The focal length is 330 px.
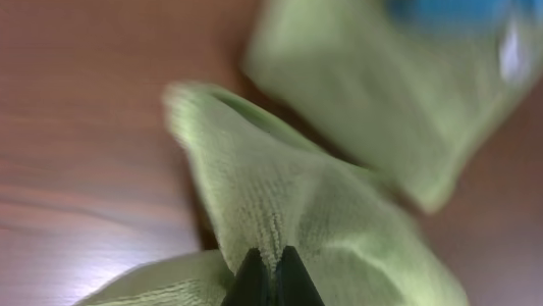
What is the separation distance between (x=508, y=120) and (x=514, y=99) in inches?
0.70

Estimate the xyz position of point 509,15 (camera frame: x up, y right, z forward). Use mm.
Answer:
(104, 181, 250)

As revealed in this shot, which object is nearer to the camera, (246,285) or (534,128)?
(246,285)

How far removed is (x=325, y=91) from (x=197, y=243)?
0.482 ft

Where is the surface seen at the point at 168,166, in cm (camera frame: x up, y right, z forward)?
(-1.0, -7.7, 24.5)

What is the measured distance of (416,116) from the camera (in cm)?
24.3

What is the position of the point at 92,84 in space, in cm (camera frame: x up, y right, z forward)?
(5.0, -13.1, 23.8)

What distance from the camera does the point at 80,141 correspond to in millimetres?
239

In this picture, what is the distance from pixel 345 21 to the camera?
0.758 feet

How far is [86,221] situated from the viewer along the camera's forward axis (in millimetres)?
241

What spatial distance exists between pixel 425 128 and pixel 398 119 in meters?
0.022

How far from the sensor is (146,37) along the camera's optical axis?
23.9 cm

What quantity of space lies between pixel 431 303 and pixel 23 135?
0.332 m

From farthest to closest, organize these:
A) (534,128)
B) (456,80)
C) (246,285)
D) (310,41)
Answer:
(534,128), (456,80), (310,41), (246,285)

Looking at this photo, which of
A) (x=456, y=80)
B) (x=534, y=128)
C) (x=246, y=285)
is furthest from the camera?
(x=534, y=128)

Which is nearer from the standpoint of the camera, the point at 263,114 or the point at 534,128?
the point at 263,114

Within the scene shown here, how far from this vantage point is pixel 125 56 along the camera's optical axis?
23.9 centimetres

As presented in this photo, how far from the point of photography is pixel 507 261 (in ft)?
0.898

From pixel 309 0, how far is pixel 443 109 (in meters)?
0.128

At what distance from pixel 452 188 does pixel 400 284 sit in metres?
0.087

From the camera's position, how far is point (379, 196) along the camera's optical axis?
0.258 meters

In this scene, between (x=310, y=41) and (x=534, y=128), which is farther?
(x=534, y=128)

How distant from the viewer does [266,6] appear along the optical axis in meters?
0.245
